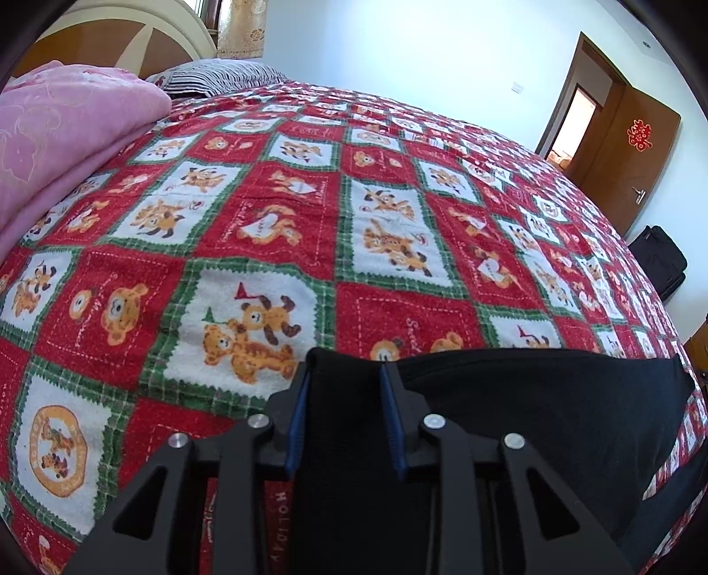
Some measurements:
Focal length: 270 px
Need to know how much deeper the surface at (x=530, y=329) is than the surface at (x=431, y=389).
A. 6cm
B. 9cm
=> A
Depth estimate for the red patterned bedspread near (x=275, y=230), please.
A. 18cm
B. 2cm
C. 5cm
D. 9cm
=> A
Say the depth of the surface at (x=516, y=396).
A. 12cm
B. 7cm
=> A
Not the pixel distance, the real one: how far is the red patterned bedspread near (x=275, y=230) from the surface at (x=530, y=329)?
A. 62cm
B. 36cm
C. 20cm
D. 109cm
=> C
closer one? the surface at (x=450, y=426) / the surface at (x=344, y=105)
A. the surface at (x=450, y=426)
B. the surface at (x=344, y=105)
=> A
